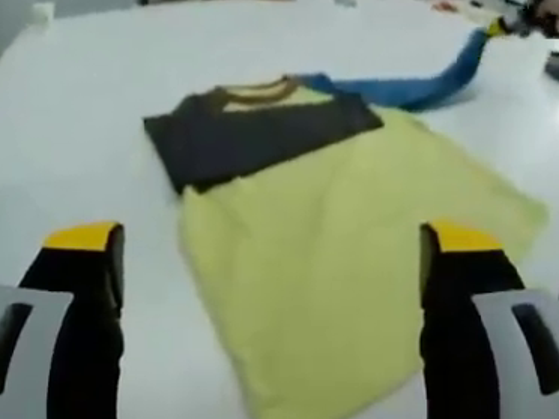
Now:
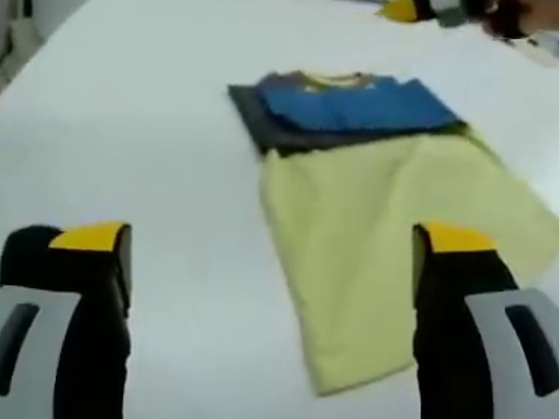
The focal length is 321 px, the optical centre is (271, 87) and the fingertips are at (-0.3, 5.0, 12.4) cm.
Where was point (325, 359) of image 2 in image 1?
[269, 412]
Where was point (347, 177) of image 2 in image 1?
[276, 202]
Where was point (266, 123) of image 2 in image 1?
[182, 157]
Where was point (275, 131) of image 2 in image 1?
[192, 164]
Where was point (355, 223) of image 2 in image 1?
[287, 254]
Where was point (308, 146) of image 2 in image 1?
[228, 174]
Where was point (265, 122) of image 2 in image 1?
[180, 155]
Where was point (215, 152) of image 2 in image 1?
[133, 198]
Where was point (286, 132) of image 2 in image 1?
[203, 163]
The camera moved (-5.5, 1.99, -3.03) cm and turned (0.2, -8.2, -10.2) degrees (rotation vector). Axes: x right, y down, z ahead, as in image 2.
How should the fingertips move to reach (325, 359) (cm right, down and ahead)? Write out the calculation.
In image 1: (269, 412)
Lens distortion: too large to triangulate
Depth by eye ≈ 15.3 cm
Right of the camera ≈ 3.6 cm
Down from the camera ≈ 18.2 cm
From the fingertips = (right, down, depth) - fingertips = (3.6, 18.2, 15.3) - (-0.3, 5.0, 12.4) = (3.9, 13.2, 2.9) cm
Between the fingers? no
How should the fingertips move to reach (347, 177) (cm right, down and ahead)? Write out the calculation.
In image 1: (276, 202)
Lens distortion: too large to triangulate
Depth by eye ≈ 32.3 cm
Right of the camera ≈ 8.1 cm
Down from the camera ≈ 9.6 cm
From the fingertips = (right, down, depth) - fingertips = (8.1, 9.6, 32.3) - (-0.3, 5.0, 12.4) = (8.4, 4.6, 19.9) cm
Between the fingers? no
